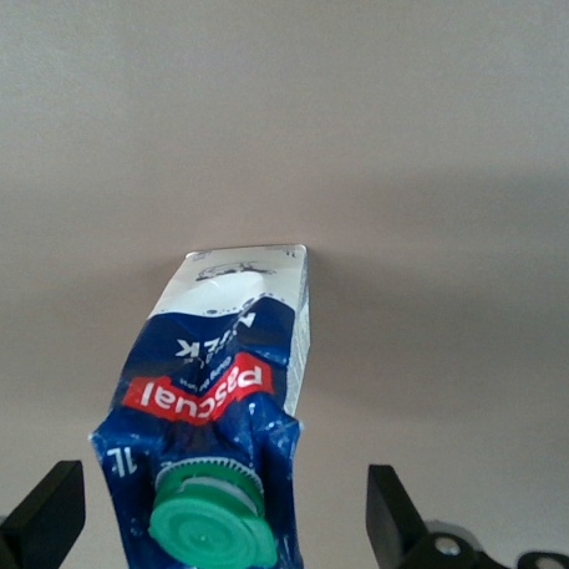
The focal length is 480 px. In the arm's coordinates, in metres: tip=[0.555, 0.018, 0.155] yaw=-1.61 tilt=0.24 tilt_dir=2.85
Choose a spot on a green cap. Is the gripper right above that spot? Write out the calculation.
Green cap: pixel (211, 526)
Going straight down, the gripper lands at: (230, 476)
Gap right in the picture ≈ -0.001 m
Gap up in the picture ≈ 0.016 m (as if seen from straight overhead; perspective puts the point's pixel below the landing spot)
Picture right, in the arm's axes = (cos(yaw), sin(yaw)) = (cos(-1.61), sin(-1.61)) = (-0.039, -0.999)
Picture up, in the arm's axes = (-sin(yaw), cos(yaw)) = (0.999, -0.039)
Move = gap right · picture right + gap up · picture up = -0.001 · (-0.039, -0.999) + 0.016 · (0.999, -0.039) = (0.016, 0.000) m
New position = tip + move = (0.555, 0.018) + (0.016, 0.000) = (0.571, 0.018) m
Distance to move = √(0.016² + 0.000²) = 0.016 m
Lined up (within 0.02 m)? 0.016 < 0.02, so yes
